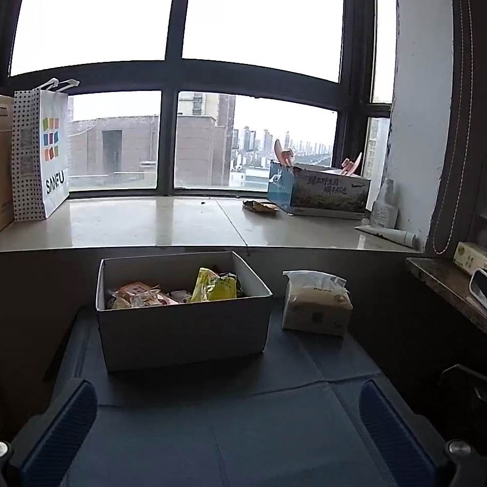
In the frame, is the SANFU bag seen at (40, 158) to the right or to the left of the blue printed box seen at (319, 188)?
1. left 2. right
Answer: 1
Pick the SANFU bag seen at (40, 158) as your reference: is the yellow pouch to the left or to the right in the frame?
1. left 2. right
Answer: 2
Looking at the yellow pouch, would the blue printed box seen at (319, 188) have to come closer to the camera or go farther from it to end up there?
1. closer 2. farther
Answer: 1
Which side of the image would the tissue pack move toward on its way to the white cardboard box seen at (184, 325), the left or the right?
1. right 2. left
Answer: 2
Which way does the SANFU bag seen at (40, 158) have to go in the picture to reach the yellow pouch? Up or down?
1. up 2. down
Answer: 2
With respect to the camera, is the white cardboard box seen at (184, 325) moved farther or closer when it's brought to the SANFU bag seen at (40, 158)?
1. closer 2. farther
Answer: 2
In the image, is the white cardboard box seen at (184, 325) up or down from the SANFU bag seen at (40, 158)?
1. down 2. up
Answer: 1
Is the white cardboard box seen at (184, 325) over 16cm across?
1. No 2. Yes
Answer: 2
